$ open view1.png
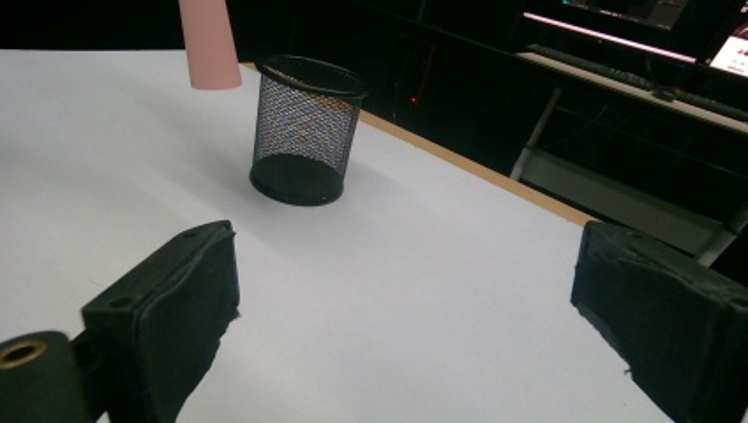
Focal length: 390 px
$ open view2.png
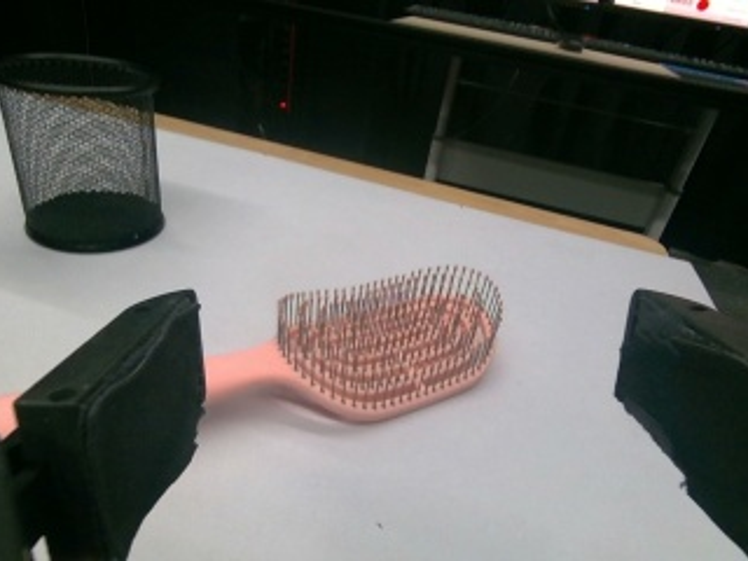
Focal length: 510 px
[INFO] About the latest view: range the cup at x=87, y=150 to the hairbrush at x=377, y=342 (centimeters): 19
